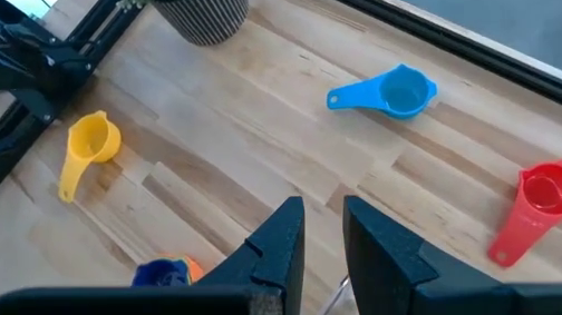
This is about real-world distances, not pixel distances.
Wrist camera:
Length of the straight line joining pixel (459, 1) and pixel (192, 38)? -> 127.5cm
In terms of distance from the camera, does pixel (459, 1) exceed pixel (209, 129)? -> Yep
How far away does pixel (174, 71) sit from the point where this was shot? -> 59.8cm
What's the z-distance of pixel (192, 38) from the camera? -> 57.8cm
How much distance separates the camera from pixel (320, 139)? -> 50.7cm
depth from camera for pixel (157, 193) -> 54.6cm
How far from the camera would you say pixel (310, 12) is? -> 56.5cm
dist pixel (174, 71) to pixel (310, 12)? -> 24.1cm
